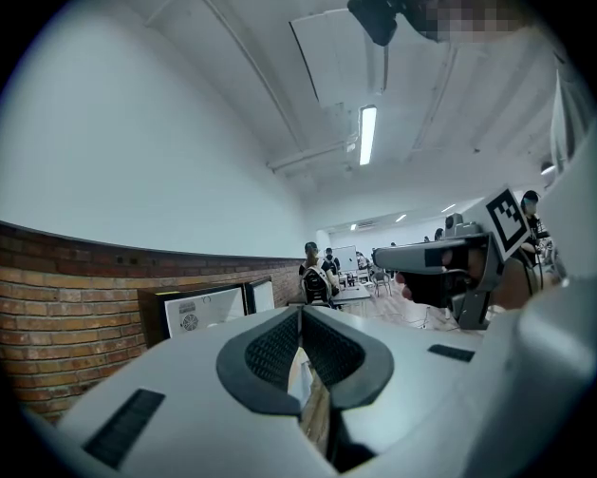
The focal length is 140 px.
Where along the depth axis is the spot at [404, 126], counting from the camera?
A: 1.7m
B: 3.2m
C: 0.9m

A

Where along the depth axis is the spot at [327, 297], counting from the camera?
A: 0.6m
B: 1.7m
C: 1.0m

B

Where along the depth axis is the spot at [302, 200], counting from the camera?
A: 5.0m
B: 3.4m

B

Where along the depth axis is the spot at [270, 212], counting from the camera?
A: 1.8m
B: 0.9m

A

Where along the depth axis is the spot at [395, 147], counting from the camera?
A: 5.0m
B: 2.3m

B

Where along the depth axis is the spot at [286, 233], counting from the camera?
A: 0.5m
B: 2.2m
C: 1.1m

B

